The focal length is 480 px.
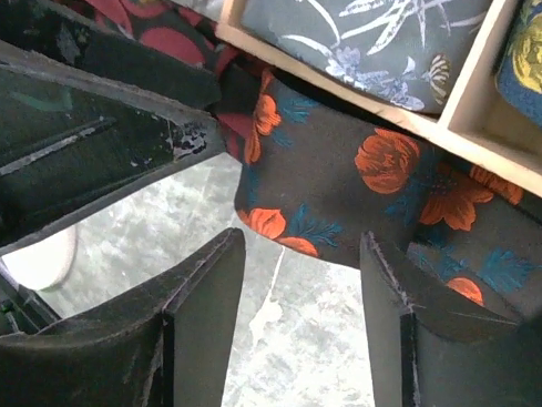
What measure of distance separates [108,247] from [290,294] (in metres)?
0.17

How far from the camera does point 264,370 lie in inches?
11.42

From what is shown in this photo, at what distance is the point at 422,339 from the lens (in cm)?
6.2

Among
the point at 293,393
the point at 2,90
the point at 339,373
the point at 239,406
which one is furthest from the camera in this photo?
the point at 239,406

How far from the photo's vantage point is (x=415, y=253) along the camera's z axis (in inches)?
8.25

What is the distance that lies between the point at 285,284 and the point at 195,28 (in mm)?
153

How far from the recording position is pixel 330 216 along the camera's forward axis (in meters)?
0.17

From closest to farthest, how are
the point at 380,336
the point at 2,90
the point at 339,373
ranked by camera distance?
1. the point at 380,336
2. the point at 2,90
3. the point at 339,373

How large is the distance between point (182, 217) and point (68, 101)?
169 millimetres

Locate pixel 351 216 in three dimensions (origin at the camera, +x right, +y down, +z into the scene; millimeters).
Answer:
(29, 5, 170)

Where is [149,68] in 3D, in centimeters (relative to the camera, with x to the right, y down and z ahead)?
(-5.4, -6.0, 21.7)

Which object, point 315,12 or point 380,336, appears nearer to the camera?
point 380,336

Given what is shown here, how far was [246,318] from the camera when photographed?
0.964 ft

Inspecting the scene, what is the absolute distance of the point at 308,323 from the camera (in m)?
0.27

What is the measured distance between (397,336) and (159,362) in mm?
36

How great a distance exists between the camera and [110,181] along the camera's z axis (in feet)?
0.55

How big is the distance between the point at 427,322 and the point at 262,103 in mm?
125

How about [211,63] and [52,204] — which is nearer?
[52,204]

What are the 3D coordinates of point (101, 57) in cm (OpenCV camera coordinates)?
(-7.3, -6.3, 21.3)

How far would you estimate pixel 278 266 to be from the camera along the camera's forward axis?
0.27m

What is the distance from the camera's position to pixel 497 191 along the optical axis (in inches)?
7.28

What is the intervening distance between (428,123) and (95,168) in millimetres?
112

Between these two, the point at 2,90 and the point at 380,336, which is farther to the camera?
the point at 2,90
